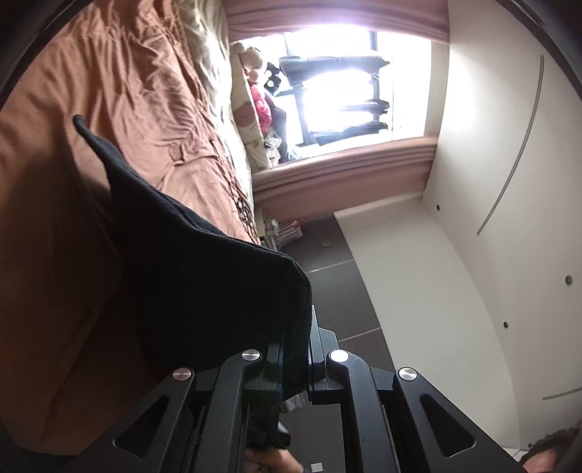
est. distance point x=228, y=141 to point x=262, y=162 (metres) = 0.75
proximity winner point x=228, y=141 vs point x=307, y=171 = point x=228, y=141
point x=395, y=237 depth beyond point x=262, y=162 (metres) = 0.35
